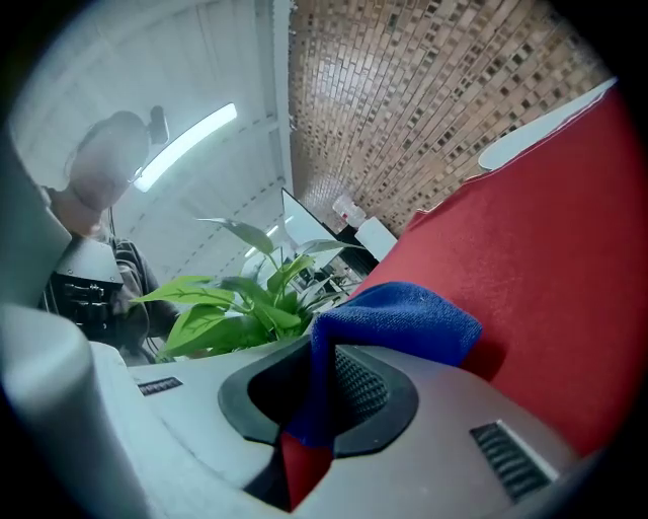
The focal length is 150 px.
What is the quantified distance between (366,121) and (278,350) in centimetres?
168.8

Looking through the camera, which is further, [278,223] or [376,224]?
[278,223]

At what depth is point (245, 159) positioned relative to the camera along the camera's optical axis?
87.84 inches

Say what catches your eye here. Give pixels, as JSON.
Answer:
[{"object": "blue cloth", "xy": [405, 318]}]

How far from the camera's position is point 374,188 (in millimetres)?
1661

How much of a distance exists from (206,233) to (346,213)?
2.968 metres

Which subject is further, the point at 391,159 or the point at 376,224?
the point at 376,224

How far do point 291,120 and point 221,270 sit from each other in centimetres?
460.6

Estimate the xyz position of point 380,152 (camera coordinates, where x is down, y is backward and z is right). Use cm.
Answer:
(-103.9, -124.4, 53.8)

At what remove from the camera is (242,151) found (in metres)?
2.043

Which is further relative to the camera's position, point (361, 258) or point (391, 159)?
point (361, 258)

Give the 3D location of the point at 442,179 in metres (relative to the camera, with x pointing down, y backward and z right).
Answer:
(-0.669, -0.992, 0.984)

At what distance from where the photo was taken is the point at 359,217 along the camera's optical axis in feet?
6.479

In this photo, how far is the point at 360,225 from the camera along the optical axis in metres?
2.006

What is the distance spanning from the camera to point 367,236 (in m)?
1.936

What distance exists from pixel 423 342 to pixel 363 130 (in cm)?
170.6

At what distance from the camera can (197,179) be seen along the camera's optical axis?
1.769 meters

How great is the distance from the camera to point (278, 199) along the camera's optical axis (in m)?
4.125
